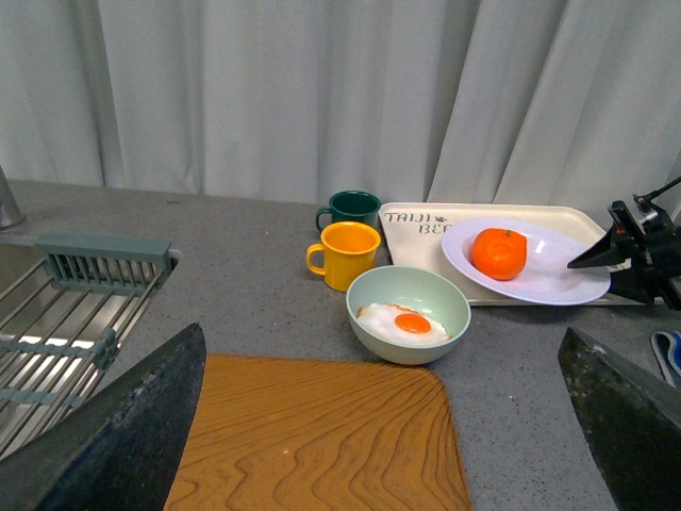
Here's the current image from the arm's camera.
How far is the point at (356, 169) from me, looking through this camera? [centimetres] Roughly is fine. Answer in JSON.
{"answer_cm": 74}
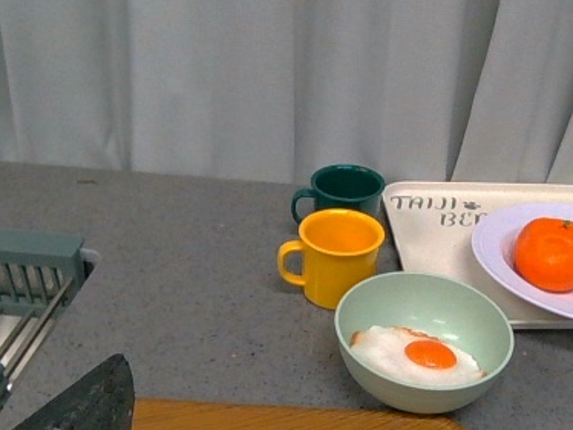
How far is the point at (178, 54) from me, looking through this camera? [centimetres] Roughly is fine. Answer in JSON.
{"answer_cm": 72}
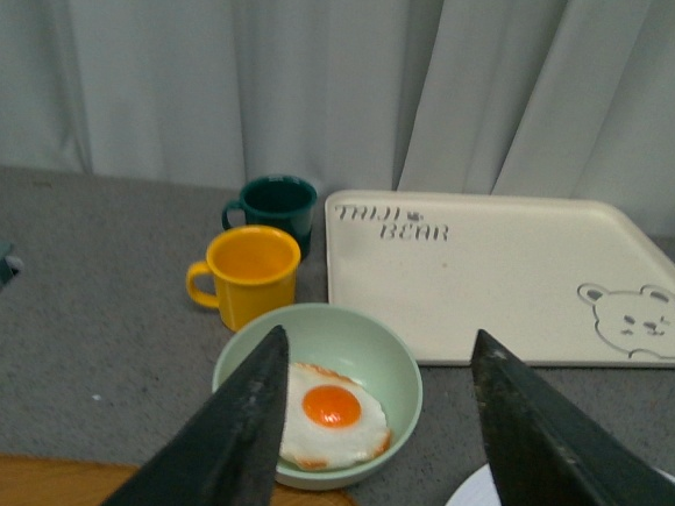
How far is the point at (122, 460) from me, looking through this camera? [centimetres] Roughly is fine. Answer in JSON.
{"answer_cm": 29}
